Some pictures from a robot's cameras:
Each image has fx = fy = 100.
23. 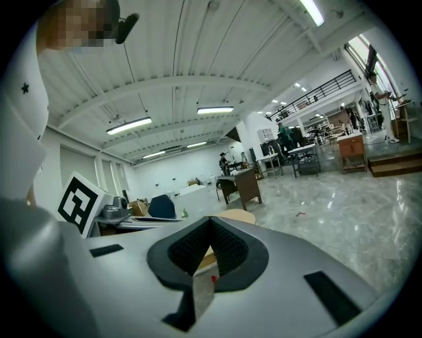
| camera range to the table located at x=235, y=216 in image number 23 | 3ft. |
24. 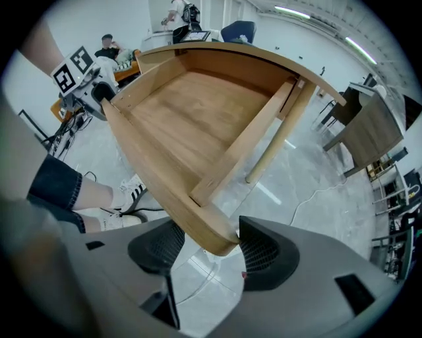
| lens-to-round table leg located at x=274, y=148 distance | 1ft. |
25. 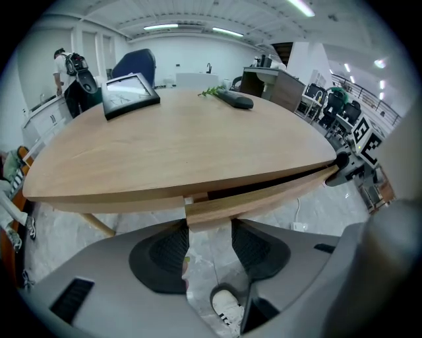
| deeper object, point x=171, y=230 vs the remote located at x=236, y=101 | The remote located at x=236, y=101. |
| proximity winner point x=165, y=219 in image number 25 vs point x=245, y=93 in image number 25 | Point x=165, y=219 in image number 25. |
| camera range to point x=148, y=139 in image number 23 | 12ft. |
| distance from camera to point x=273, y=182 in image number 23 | 9ft. |
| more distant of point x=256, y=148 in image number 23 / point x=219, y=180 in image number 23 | Point x=256, y=148 in image number 23. |
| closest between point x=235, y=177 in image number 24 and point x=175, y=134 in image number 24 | Point x=175, y=134 in image number 24. |
